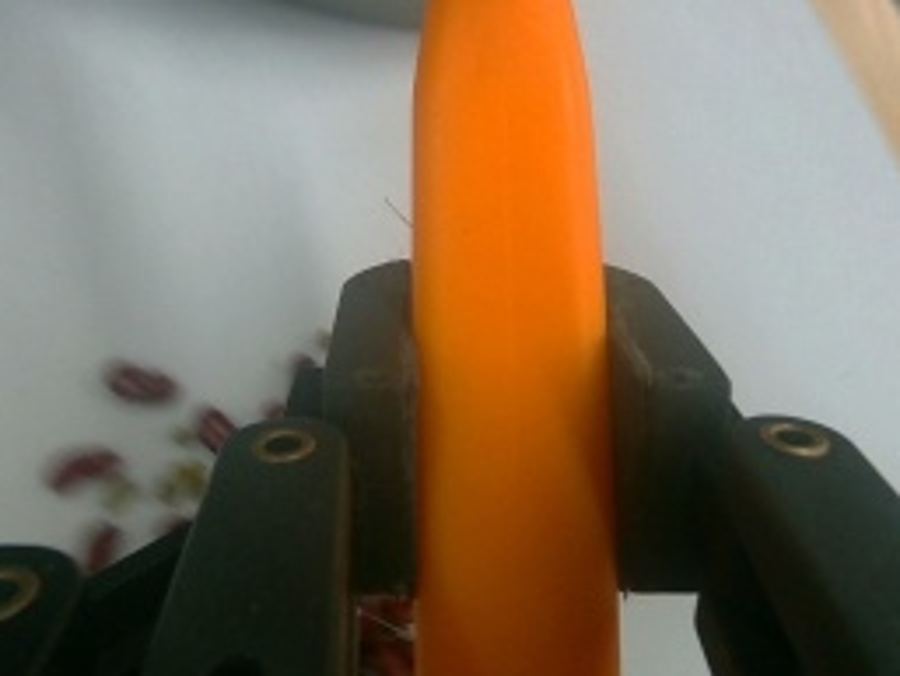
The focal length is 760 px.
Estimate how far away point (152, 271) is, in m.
0.197
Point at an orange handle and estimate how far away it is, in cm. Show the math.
Location: (516, 586)
Edge pixels: (418, 337), (604, 335)
Size in the image = sqrt((604 - 418)**2 + (337 - 335)**2) = 186 px
Real size ~ 1.8 cm
Distance = focal length * real size / size in the image = 760 * 1.8 / 186 = 7.4 cm
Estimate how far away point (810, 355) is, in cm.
27.3
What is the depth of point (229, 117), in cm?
22.0
